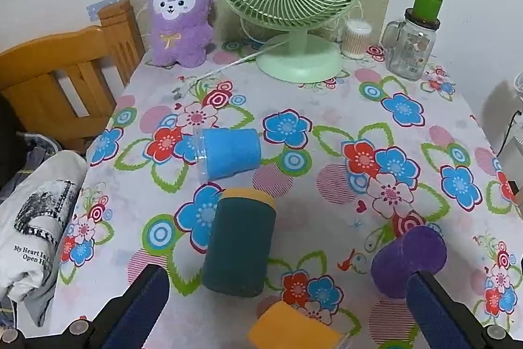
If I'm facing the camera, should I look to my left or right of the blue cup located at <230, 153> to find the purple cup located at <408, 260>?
left
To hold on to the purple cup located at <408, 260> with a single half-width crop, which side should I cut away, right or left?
left
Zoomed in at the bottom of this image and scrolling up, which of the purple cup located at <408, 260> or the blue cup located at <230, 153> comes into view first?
the purple cup
